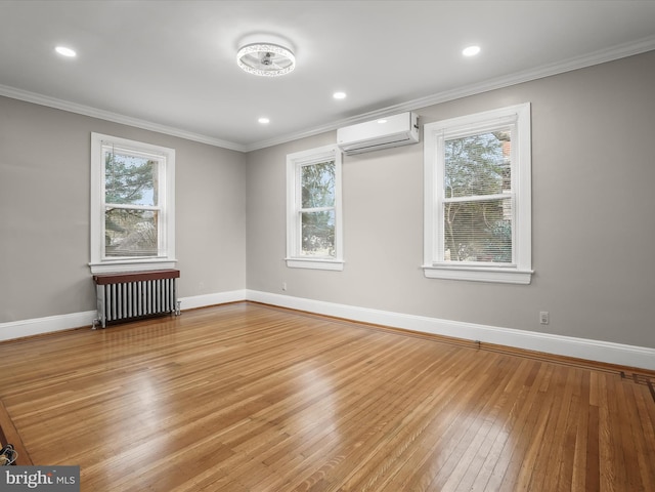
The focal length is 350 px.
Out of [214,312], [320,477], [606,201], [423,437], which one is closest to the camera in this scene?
[320,477]

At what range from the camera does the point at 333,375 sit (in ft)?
9.67

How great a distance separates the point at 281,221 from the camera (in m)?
5.92

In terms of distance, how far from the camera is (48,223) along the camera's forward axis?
4262mm

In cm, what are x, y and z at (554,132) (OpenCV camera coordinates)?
(223, -111, 343)

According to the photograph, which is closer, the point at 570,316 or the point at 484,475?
the point at 484,475

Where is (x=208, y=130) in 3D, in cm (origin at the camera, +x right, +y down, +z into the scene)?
(-189, -183, 554)

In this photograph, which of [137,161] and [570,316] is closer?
[570,316]

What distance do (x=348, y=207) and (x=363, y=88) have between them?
5.30 ft

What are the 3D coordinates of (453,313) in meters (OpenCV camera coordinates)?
(1.46, 0.78, 4.04)

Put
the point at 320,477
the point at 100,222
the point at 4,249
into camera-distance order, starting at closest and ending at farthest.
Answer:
the point at 320,477
the point at 4,249
the point at 100,222

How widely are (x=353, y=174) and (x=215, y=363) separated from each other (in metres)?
3.05

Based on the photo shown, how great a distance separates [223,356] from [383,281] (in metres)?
2.23

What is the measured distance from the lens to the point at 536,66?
3.43 meters

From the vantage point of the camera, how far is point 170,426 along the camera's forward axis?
83.3 inches

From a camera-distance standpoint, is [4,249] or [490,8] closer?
[490,8]

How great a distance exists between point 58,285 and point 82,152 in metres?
1.73

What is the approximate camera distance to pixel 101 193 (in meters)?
4.71

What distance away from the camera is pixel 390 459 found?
180 cm

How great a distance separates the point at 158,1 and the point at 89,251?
11.1 feet

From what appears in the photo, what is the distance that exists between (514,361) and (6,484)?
11.9ft

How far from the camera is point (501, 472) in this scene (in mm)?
1707

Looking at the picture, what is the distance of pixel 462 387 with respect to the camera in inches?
107
